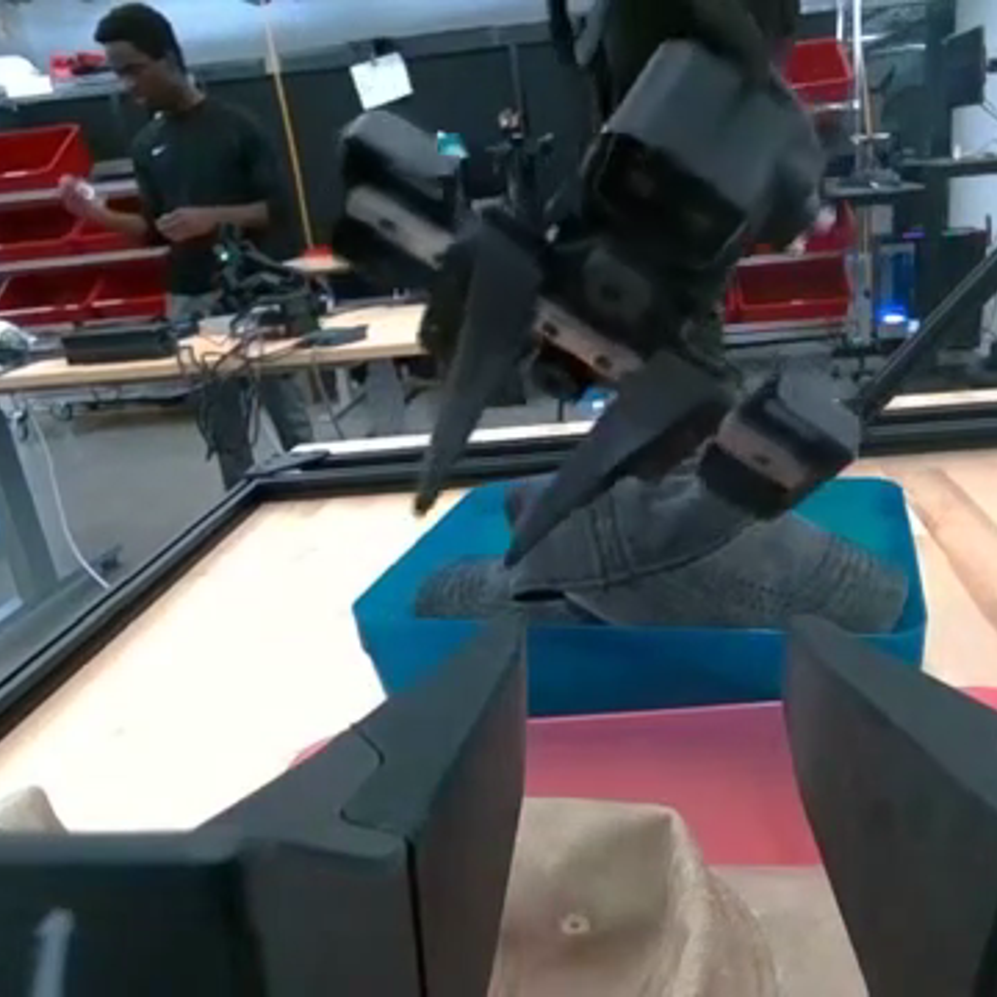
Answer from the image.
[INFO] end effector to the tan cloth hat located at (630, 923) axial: 10 centimetres
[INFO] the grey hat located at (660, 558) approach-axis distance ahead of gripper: 26 centimetres
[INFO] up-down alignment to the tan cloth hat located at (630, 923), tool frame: 14 centimetres down
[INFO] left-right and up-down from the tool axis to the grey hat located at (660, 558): 2 centimetres right, 10 centimetres down
